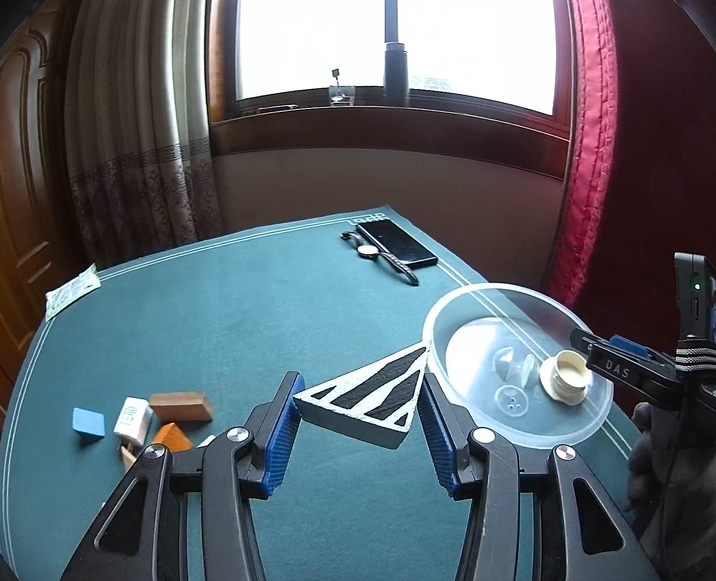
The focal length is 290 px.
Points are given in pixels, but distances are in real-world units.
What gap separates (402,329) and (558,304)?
0.212 meters

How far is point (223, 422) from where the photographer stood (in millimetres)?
222

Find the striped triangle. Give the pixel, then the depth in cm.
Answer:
(371, 395), 9.3 cm

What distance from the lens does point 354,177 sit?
0.738 meters

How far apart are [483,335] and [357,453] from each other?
0.203m

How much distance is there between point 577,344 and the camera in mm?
202

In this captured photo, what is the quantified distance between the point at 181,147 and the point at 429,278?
793 millimetres

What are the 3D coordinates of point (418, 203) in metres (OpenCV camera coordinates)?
(0.161, -0.233, 0.736)

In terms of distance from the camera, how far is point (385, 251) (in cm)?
45.8

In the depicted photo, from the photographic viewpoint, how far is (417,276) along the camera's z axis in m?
0.418

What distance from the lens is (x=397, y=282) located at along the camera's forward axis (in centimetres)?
40.2

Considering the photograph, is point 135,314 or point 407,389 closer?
point 407,389

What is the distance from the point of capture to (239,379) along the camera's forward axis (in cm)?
26.3

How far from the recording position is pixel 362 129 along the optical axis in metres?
0.659

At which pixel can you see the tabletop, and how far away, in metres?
[245, 312], 0.344 metres

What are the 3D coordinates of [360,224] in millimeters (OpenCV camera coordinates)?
(4, -123, 534)

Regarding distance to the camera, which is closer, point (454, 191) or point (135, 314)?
point (135, 314)

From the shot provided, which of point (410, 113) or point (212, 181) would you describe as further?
point (212, 181)

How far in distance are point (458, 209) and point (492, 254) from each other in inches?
6.52
